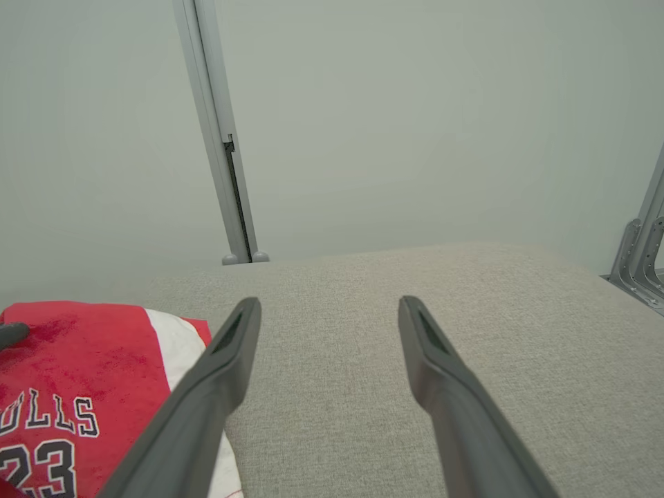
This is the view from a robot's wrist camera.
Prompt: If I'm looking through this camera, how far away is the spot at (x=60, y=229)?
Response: ~0.743 metres

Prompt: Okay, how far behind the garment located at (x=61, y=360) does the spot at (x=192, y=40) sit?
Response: ~0.426 metres

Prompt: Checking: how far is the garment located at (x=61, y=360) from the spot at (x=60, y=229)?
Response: ~0.726 metres

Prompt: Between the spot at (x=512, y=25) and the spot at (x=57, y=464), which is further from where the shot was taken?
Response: the spot at (x=512, y=25)

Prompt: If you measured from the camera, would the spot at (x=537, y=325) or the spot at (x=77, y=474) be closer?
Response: the spot at (x=77, y=474)

